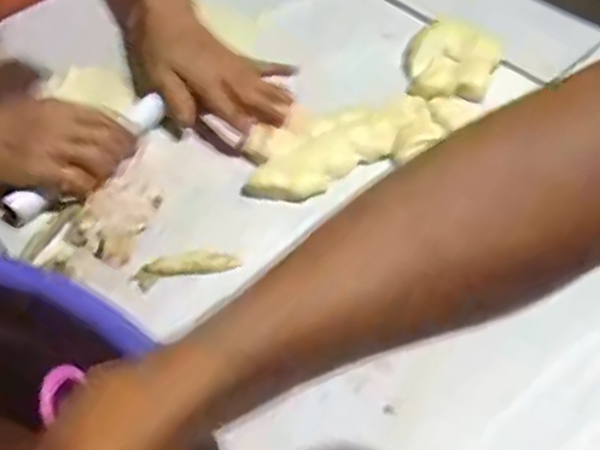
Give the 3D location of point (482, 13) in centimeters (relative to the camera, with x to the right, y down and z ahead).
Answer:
(21.7, -25.1, 93.3)

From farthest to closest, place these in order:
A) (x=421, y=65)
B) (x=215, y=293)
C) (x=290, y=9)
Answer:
(x=290, y=9) > (x=421, y=65) > (x=215, y=293)

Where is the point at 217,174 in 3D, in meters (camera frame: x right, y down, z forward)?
(-0.075, -0.047, 0.722)

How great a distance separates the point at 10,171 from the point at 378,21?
1.510ft

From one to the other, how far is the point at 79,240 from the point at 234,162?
6.24 inches

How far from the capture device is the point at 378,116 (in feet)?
2.485

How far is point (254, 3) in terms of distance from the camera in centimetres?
100.5

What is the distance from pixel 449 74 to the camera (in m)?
0.803

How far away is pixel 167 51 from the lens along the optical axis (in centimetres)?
75.0

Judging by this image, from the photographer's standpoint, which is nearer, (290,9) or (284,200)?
(284,200)

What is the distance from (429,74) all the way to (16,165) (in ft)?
1.336

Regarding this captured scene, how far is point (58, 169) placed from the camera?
0.674 meters

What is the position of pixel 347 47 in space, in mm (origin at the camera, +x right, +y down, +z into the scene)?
(57, -213, 945)

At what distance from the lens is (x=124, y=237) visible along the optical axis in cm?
67.3

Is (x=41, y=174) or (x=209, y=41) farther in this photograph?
(x=209, y=41)

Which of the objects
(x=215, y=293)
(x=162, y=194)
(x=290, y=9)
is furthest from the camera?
(x=290, y=9)

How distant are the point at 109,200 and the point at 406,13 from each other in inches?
16.08

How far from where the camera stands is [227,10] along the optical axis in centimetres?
102.0

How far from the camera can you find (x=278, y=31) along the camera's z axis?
1001 mm

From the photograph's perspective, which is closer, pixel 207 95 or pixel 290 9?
pixel 207 95

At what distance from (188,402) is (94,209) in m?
0.472

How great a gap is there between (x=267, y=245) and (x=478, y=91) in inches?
11.77

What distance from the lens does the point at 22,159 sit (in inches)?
26.23
